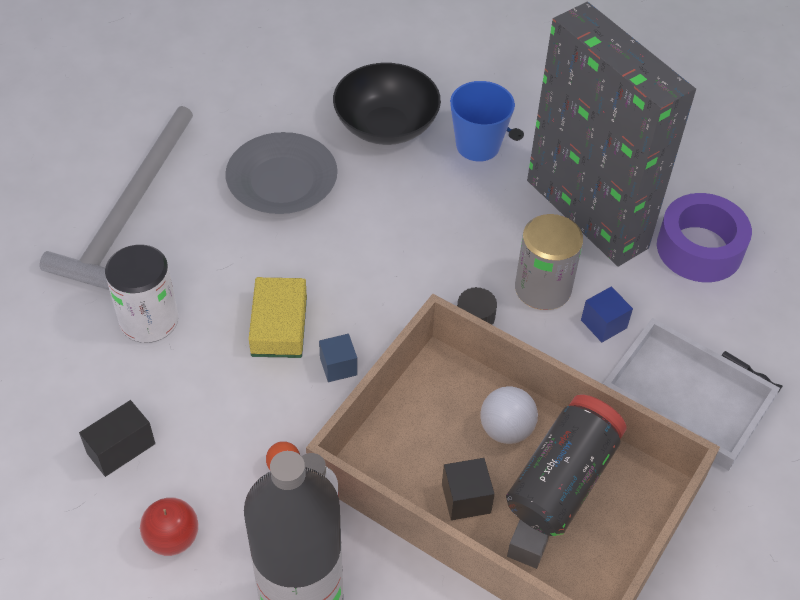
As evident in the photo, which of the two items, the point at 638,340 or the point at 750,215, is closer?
the point at 638,340

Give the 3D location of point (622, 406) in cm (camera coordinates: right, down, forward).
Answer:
(25.5, 12.2, 135.7)

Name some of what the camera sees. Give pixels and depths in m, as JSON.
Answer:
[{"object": "bowl", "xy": [386, 102], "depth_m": 1.740}, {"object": "block", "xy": [527, 545], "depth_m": 1.282}]

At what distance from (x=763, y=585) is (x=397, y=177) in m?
0.723

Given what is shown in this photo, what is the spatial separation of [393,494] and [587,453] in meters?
0.212

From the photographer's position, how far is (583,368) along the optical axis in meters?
1.469

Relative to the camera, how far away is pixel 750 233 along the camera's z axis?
1.546 meters

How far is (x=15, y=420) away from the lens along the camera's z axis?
55.35 inches

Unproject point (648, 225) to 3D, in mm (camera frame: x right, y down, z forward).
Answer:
(322, -97, 1536)

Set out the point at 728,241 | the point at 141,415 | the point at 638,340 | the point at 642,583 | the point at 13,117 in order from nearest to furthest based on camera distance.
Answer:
the point at 642,583, the point at 141,415, the point at 638,340, the point at 728,241, the point at 13,117

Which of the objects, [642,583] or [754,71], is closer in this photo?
[642,583]

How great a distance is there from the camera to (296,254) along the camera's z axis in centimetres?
156.9

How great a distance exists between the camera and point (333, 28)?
1.844 metres

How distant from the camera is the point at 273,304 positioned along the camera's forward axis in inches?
57.93

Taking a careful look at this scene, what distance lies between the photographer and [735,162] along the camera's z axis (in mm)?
1689

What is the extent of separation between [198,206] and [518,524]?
63.6 centimetres

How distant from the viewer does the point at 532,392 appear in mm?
1443

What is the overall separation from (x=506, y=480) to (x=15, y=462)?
568 mm
